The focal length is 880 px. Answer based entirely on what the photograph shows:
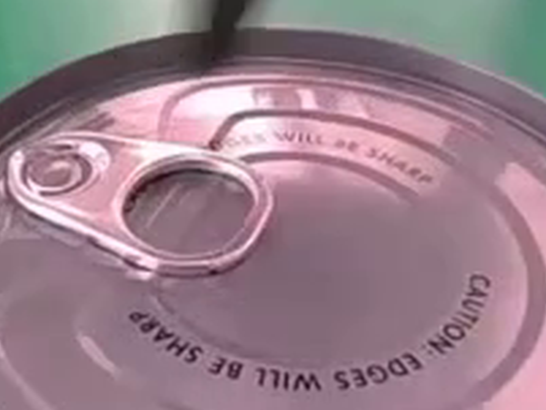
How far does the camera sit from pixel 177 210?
0.098m

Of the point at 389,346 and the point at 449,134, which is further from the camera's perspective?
the point at 449,134

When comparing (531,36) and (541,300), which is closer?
(541,300)

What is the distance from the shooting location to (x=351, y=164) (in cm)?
10.6

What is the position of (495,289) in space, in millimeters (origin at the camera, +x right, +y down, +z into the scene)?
(23, 9, 92)

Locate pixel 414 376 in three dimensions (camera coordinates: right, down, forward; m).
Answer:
(0.013, 0.016, 0.083)

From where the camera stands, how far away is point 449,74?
11.9 centimetres

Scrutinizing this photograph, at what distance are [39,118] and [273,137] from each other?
0.029m

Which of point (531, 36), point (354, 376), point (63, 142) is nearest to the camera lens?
point (354, 376)

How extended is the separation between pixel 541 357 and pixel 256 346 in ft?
0.090

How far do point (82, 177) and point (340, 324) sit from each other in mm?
35

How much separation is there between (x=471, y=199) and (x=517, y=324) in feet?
0.061

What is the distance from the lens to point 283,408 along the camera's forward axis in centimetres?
7.9

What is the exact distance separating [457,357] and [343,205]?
2.3 centimetres

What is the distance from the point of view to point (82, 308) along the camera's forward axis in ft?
0.284

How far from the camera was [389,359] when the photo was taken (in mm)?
84

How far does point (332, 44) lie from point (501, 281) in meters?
0.044

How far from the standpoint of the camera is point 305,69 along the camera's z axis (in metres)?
0.121

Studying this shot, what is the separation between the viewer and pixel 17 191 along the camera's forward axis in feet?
0.318

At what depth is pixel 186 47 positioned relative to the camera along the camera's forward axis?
0.396 feet

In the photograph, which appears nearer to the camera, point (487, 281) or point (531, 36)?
point (487, 281)

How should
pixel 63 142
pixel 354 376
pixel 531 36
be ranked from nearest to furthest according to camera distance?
pixel 354 376
pixel 63 142
pixel 531 36

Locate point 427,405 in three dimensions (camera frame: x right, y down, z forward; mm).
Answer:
(14, 18, 80)
